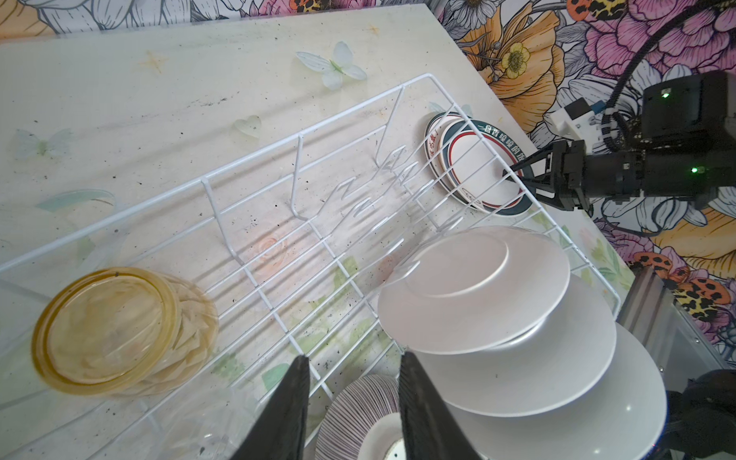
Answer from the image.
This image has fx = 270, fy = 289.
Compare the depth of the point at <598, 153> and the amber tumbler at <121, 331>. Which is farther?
the point at <598, 153>
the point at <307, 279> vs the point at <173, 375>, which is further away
the point at <307, 279>
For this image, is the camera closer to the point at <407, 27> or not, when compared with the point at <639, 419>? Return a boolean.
false
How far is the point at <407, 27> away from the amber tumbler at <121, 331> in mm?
644 mm
